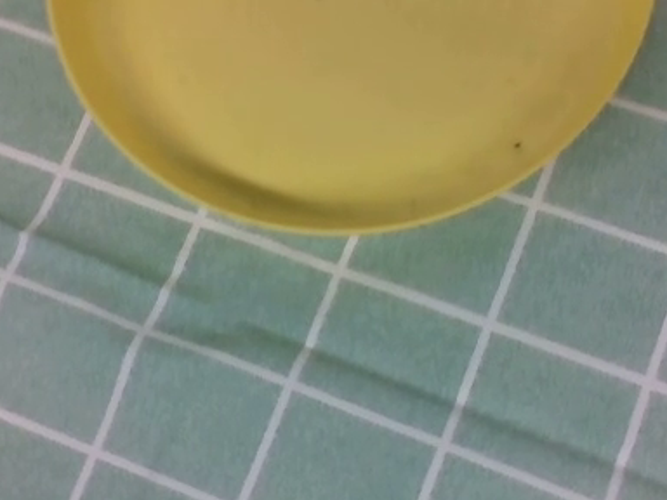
the point at (247, 256) range from camera = 33.4 cm.
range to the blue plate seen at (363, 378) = Not visible.
yellow plate position in the image = (356, 28)
